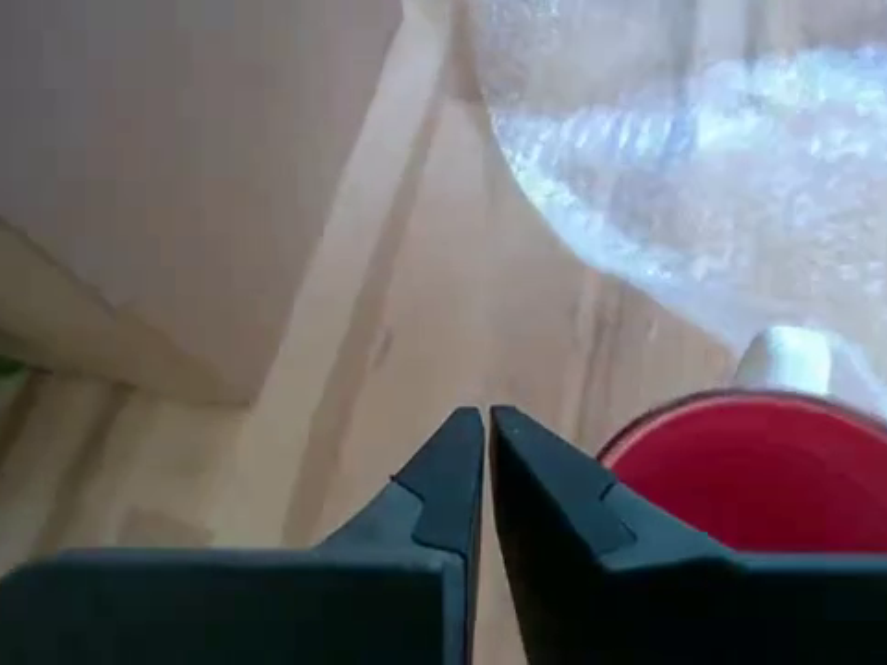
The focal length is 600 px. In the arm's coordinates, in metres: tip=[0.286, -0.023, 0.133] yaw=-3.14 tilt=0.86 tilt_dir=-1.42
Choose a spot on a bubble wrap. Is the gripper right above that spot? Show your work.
Bubble wrap: at (751, 141)
Spot straight below the gripper: (506, 556)
Offset right in the image ≈ 0.129 m
Offset up in the image ≈ 0.182 m
Image right, in the arm's axes = (cos(yaw), sin(yaw)) = (cos(-3.14), sin(-3.14)) = (-1.000, -0.002)
Image up, in the arm's axes = (-sin(yaw), cos(yaw)) = (0.002, -1.000)
Move = offset right × image right + offset up × image up = 0.129 × (-1.000, -0.002) + 0.182 × (0.002, -1.000) = (-0.129, -0.182) m
New position = tip + move = (0.286, -0.023) + (-0.129, -0.182) = (0.157, -0.205) m
Distance to move = √((-0.129)² + (-0.182)²) = 0.223 m
Lined up (within 0.02 m)? 0.223 ≥ 0.02, so no
